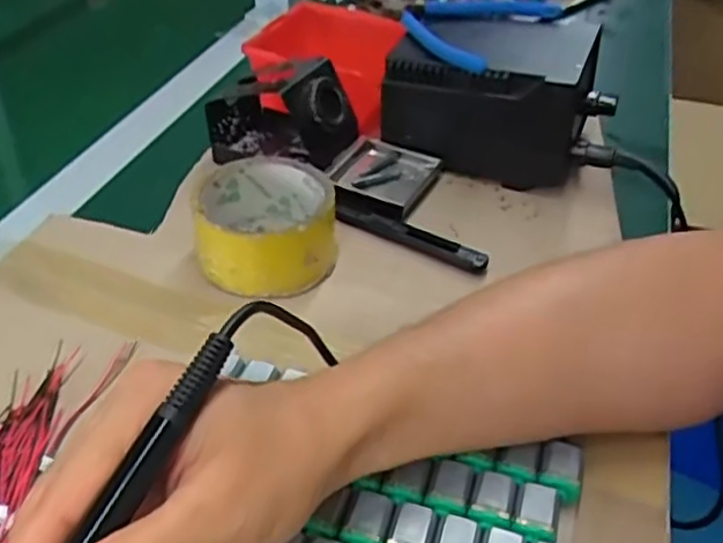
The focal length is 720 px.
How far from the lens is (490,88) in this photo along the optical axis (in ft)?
1.590

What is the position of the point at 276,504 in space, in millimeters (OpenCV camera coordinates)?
(-29, 79, 247)

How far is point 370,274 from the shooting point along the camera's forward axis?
44.2 cm

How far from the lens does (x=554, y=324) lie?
321 mm

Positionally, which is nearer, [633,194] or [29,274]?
[29,274]

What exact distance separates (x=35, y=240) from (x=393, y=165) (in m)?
0.248

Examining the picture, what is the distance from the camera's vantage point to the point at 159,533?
21.9 centimetres

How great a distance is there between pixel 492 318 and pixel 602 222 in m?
0.238

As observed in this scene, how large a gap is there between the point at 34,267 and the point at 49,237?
29 mm

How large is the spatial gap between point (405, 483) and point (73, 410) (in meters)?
0.175

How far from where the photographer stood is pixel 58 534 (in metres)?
0.224

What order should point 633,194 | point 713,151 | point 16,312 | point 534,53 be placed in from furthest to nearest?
point 713,151, point 534,53, point 633,194, point 16,312

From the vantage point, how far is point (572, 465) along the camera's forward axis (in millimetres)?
339

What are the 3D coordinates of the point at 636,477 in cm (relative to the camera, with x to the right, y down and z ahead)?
(13.4, 10.0, 34.9)

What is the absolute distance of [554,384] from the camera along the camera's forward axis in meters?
0.325

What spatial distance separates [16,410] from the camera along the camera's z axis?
0.358 metres

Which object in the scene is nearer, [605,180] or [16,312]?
[16,312]

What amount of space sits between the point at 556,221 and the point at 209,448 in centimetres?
35.1

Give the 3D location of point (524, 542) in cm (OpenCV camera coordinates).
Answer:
(6.9, 11.5, 30.6)

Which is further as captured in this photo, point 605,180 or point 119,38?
point 119,38

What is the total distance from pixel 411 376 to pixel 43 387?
199mm

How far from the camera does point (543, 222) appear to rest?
0.516m

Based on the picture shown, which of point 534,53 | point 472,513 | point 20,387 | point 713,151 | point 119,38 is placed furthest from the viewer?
point 119,38
